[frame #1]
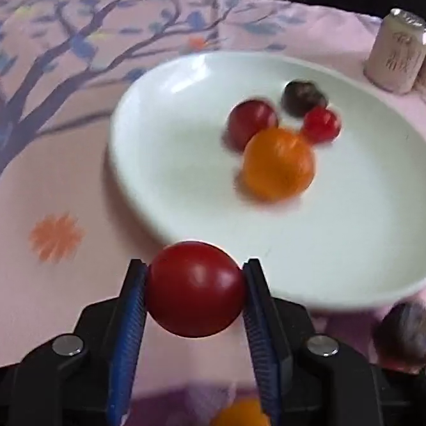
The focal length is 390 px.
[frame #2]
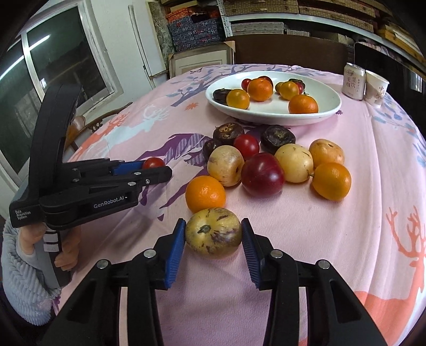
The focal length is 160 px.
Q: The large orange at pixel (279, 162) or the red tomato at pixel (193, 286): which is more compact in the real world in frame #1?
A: the red tomato
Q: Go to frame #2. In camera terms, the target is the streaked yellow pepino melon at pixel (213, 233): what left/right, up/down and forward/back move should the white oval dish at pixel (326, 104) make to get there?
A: 20.1 cm left, 17.2 cm down, 11.6 cm back
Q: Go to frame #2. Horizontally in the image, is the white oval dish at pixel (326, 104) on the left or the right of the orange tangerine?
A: right
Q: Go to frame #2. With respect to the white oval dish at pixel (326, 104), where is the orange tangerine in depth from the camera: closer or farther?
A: closer
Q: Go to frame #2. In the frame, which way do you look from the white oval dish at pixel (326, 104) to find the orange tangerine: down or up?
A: down
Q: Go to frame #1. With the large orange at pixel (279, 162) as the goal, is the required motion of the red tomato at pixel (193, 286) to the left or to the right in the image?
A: right
